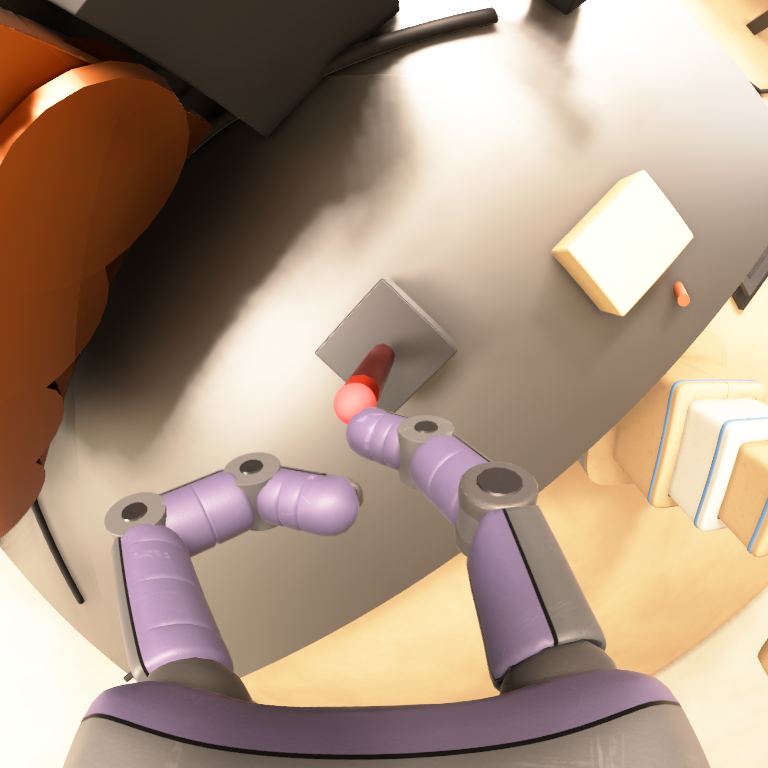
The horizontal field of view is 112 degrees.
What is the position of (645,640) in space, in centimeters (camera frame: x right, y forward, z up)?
(146.1, 152.9, -143.3)

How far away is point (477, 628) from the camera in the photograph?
1.57 m

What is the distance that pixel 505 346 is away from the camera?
420mm

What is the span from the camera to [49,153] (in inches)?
5.64

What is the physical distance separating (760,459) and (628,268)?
1.837ft

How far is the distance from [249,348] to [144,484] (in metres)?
0.32

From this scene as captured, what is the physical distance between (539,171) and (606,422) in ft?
1.00

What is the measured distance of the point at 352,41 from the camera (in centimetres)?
32.2

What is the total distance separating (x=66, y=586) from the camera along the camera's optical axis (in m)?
0.70

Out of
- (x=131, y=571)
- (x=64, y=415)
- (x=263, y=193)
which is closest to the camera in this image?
(x=131, y=571)

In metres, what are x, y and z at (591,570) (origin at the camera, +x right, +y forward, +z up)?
(0.900, 1.414, -0.809)

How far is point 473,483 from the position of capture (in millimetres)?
88

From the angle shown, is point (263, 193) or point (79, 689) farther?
point (79, 689)

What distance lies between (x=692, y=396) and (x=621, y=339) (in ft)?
1.73

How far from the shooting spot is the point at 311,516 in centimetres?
9.0

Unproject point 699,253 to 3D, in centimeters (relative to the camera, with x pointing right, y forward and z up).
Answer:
(38.7, 35.6, 16.0)

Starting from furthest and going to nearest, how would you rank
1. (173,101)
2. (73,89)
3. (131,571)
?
(173,101) → (73,89) → (131,571)

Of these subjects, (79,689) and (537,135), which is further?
(79,689)

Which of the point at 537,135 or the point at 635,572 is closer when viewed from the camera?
the point at 537,135

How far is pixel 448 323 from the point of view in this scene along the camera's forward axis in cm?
42.1

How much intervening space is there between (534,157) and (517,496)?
1.340 ft

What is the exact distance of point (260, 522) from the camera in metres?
0.10

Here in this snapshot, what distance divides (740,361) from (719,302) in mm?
1210
